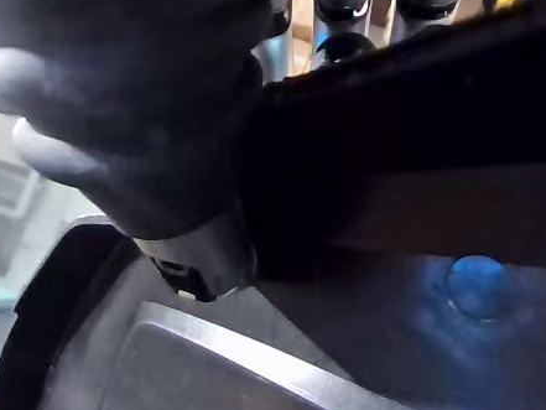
Query: What's the range from the camera to the spot at (x=467, y=344)? Round it.
Result: 9 cm
Query: Say whether the spot at (x=401, y=387) is located less than 4.5 cm from the camera that shot this.
Result: No
Query: In this image, is the spot at (x=160, y=392) over 7.1 cm away from the camera?
Result: Yes
Query: Please determine how far apart the spot at (x=401, y=387) and the spot at (x=206, y=364) are. Round it.
Result: 6 cm
Query: How much distance separates the camera from the spot at (x=244, y=84)? Round it.
Result: 6 cm
